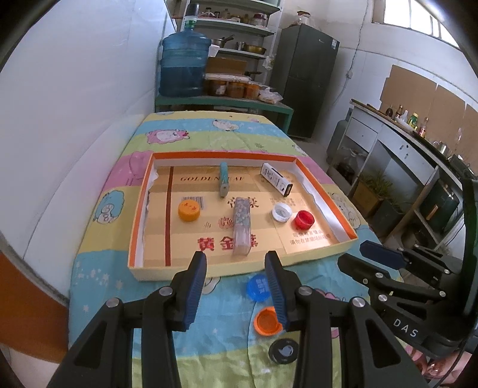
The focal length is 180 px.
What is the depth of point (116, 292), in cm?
15.2
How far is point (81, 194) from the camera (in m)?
0.199
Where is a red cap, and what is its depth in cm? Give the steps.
Position in the image: (303, 220)
Edge pixels: (295, 216), (312, 226)
Span in the image = √((312 - 295)² + (226 - 216)²) = 20 px
Actual span ≈ 3.0 cm
Depth = focal length × actual span / span in the image = 180 × 3.0 / 20 = 27.0 cm
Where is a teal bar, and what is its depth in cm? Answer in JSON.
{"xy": [223, 178], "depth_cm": 27.9}
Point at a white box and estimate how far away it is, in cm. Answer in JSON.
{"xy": [276, 178], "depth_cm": 32.0}
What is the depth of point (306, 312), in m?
0.064
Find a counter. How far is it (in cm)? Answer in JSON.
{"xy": [208, 140], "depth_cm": 44.4}
